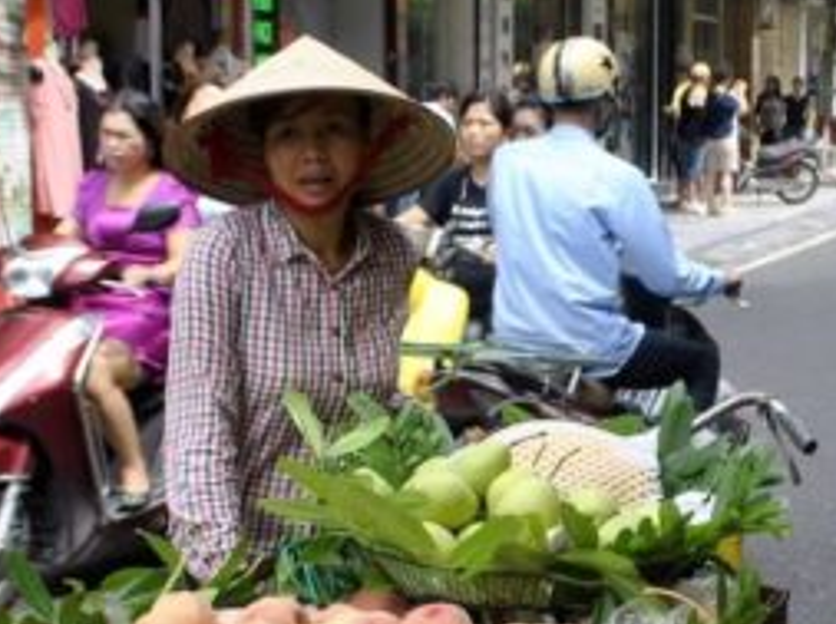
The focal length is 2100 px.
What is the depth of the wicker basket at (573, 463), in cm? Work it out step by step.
Endpoints: (485, 441), (658, 476)
Actual span: about 27.4 cm
Apparent span = sqrt((658 - 485)^2 + (476 - 441)^2) = 177 px
Distance = focal length * actual span / apparent span = 2100 * 27.4 / 177 = 325.1 cm
